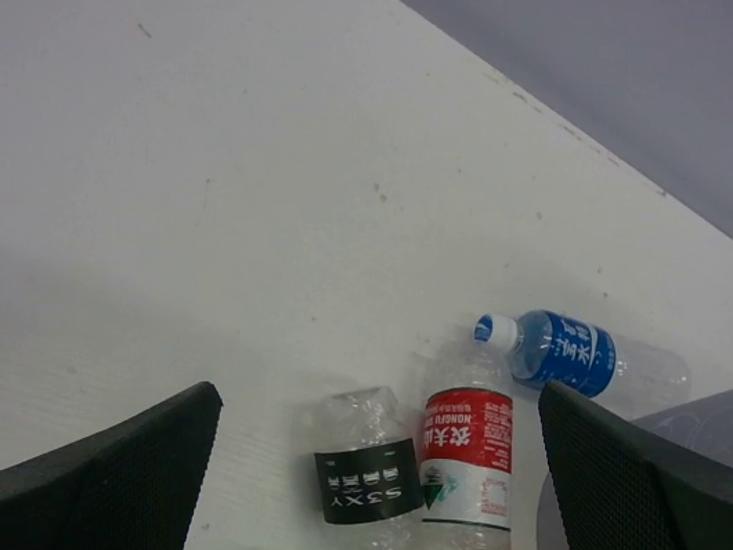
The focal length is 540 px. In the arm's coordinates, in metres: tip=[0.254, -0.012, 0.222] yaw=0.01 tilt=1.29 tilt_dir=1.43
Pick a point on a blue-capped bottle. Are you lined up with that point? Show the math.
Blue-capped bottle: pixel (636, 380)
Where the gripper would land if lowered vertically: (217, 497)
Error right in the image ≈ 0.320 m
Error up in the image ≈ 0.105 m
Image right, in the arm's axes = (cos(yaw), sin(yaw)) = (cos(0.01), sin(0.01)) = (1.000, 0.010)
Image up, in the arm's axes = (-sin(yaw), cos(yaw)) = (-0.010, 1.000)
Move = error right × image right + error up × image up = 0.320 × (1.000, 0.010) + 0.105 × (-0.010, 1.000) = (0.319, 0.108) m
Goal = tip + move = (0.254, -0.012) + (0.319, 0.108) = (0.573, 0.096) m
Length of the move = √(0.319² + 0.108²) = 0.337 m
Lined up (within 0.02 m)? 0.337 ≥ 0.02, so no
